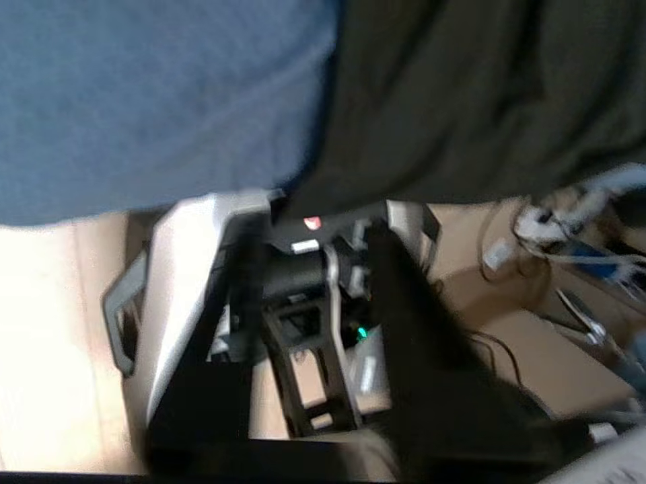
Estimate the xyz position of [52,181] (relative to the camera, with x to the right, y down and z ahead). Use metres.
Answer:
(-0.104, -0.023, 0.159)

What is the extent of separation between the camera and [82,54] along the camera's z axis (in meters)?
0.130

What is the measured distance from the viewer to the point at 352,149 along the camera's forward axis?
0.651 feet

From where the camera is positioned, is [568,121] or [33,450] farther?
[33,450]

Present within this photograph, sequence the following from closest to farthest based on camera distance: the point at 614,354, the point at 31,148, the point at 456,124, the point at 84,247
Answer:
the point at 31,148, the point at 456,124, the point at 84,247, the point at 614,354

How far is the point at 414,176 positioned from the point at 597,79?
0.107 meters

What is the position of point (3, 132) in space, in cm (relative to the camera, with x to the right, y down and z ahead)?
(-10.7, -3.7, 13.6)

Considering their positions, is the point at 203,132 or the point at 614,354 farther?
the point at 614,354

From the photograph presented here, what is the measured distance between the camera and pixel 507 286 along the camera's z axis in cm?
138.6

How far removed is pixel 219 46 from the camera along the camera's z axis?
0.477ft

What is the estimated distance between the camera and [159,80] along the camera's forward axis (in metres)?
0.144

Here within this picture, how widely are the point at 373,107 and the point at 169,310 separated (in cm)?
49.9

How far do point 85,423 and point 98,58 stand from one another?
2.996 feet

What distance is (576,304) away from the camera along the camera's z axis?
1.317 metres

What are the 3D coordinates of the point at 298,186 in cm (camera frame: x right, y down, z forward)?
(-1.3, -2.8, 21.9)

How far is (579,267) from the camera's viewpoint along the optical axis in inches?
53.53

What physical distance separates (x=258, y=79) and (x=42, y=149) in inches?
3.20

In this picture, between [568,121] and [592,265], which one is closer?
[568,121]

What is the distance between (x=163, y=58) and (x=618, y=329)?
4.514 ft

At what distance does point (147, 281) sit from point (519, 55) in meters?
0.519

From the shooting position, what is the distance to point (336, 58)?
0.170m

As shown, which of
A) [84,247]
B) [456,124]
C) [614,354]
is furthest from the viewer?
[614,354]

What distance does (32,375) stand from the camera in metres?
0.739
